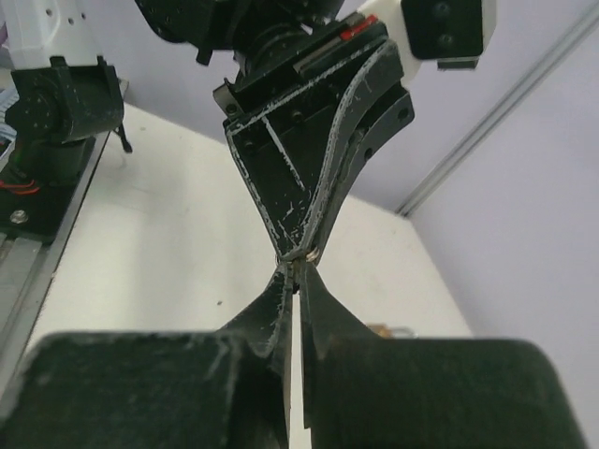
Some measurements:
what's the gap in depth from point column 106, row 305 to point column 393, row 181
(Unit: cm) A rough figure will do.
About 59 cm.
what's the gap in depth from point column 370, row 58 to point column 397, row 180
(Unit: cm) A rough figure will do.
About 76 cm.
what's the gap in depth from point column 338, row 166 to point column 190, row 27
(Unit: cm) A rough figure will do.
About 8 cm.
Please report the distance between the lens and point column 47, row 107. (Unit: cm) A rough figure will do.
About 33 cm.
